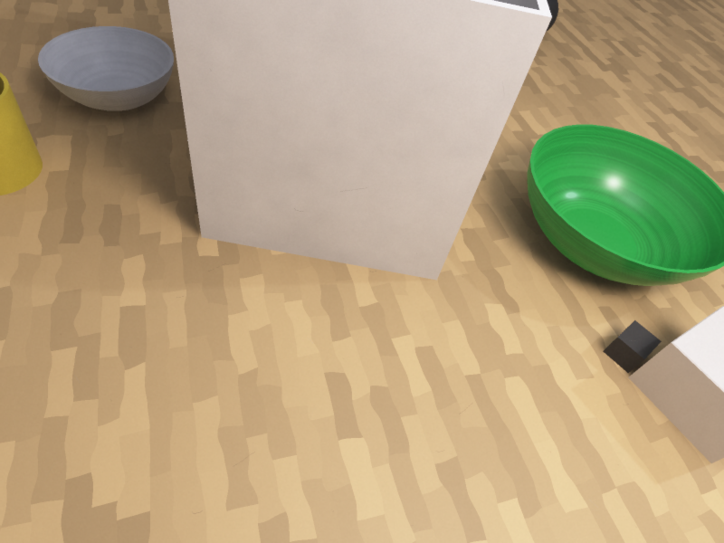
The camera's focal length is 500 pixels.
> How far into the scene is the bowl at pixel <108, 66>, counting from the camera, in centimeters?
52.7
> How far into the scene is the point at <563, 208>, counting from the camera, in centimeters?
50.1
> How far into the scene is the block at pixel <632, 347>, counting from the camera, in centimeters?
38.2
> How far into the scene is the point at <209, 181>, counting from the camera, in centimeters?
36.5
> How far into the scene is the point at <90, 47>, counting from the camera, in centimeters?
51.6
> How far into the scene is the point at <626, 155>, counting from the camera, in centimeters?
50.6
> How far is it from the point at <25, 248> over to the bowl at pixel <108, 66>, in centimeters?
24.7
